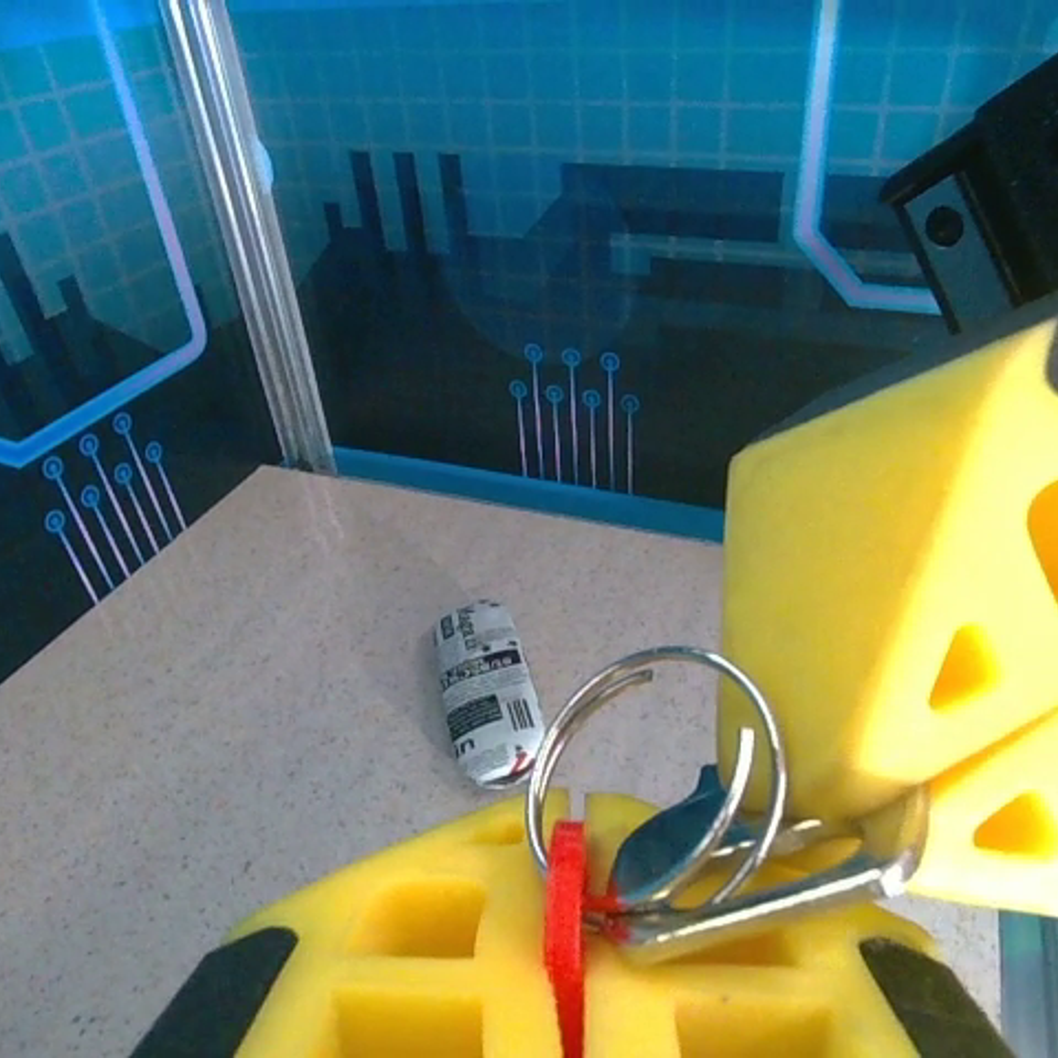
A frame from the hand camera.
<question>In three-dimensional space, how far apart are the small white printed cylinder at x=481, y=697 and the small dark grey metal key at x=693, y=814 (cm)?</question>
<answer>50.8</answer>
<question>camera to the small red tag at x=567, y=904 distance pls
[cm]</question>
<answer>6.4</answer>
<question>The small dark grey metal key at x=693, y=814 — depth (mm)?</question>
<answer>69</answer>
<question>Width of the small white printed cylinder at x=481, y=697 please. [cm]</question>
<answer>6.1</answer>
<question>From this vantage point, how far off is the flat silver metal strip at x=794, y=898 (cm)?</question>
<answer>5.8</answer>
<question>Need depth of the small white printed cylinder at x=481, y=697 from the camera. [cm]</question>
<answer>56.5</answer>
